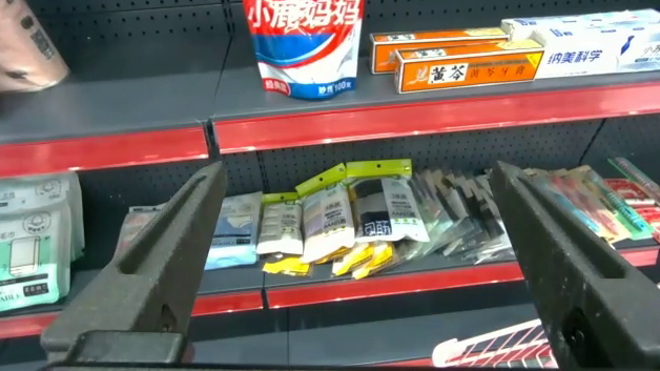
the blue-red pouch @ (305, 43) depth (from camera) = 406 mm
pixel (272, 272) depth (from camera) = 739 mm
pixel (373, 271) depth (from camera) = 710 mm
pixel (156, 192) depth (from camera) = 858 mm
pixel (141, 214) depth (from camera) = 821 mm
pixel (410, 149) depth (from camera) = 870 mm
